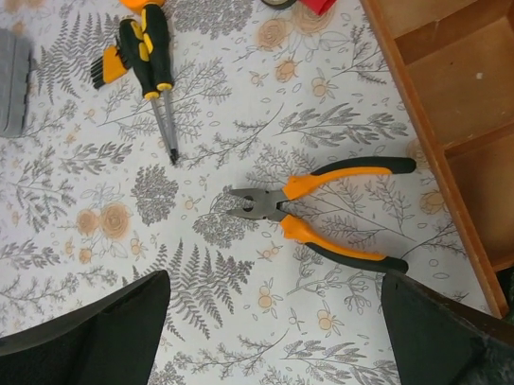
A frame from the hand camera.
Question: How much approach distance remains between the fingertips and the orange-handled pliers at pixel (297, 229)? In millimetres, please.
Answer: 117

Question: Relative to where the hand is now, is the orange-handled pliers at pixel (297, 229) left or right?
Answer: right

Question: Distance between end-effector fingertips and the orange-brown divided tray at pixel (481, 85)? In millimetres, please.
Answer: 236

